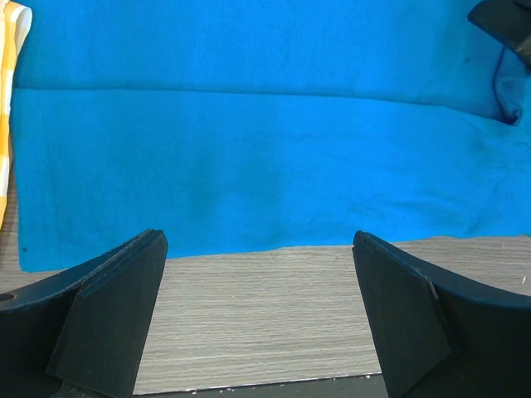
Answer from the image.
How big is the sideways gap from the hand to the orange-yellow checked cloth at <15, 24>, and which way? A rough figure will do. left: 14 centimetres
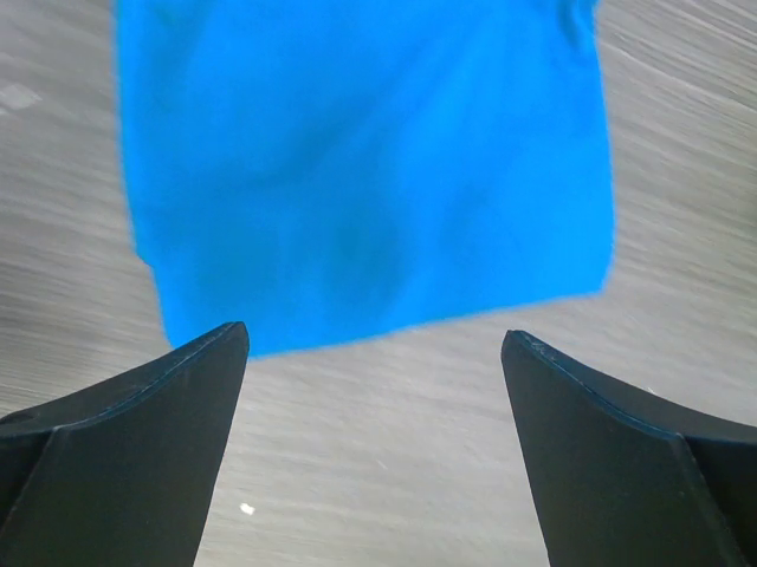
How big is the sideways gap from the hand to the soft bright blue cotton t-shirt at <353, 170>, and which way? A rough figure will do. left: 1 centimetre
